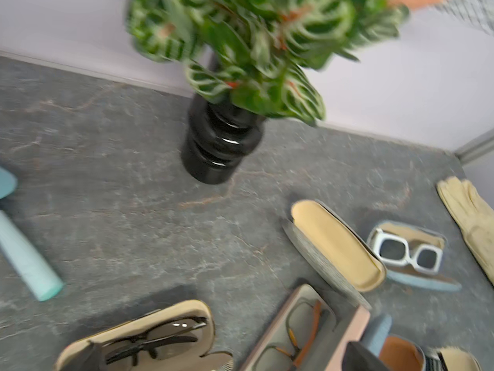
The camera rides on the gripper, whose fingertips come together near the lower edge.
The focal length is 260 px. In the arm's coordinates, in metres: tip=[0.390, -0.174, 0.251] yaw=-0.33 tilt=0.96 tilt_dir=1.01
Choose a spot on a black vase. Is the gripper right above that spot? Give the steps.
Black vase: at (226, 130)
Going straight down, the gripper lands at: (153, 349)
Offset right in the image: about 0.055 m
Offset up in the image: about 0.223 m
Image right, in the arm's axes = (cos(yaw), sin(yaw)) = (cos(-0.33), sin(-0.33)) = (0.946, -0.324)
Image up, in the arm's axes = (-sin(yaw), cos(yaw)) = (0.324, 0.946)
Move = offset right * image right + offset up * image up = 0.055 * (0.946, -0.324) + 0.223 * (0.324, 0.946) = (0.124, 0.193) m
New position = tip + move = (0.390, -0.174) + (0.124, 0.193) = (0.514, 0.019) m
Length of the move = sqrt(0.124^2 + 0.193^2) = 0.229 m
Lined up (within 0.02 m)? 0.229 >= 0.02, so no
